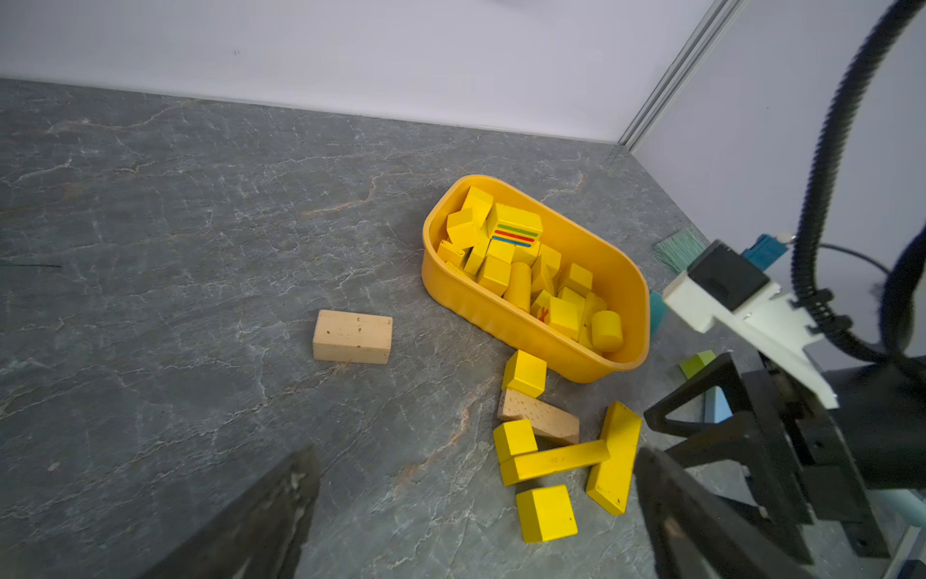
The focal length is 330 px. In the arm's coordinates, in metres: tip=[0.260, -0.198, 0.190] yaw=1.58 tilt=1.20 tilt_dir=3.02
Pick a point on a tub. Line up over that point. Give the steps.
Tub: at (476, 305)
Where the gripper would land: (382, 533)
Error right in the image ~ 0.055 m
Error up in the image ~ 0.162 m
Image right, in the arm's axes = (cos(yaw), sin(yaw)) = (cos(1.58), sin(1.58)) = (-0.009, 1.000)
Image up, in the arm's axes = (-sin(yaw), cos(yaw)) = (-1.000, -0.009)
Move = error right * image right + error up * image up = 0.055 * (-0.009, 1.000) + 0.162 * (-1.000, -0.009) = (-0.162, 0.054) m
Target = tip + move = (0.260, -0.198) + (-0.162, 0.054) = (0.098, -0.144) m
Length of the move = sqrt((-0.162)**2 + 0.054**2) = 0.171 m
Lined up to begin with (within 0.02 m)? 0.171 >= 0.02, so no
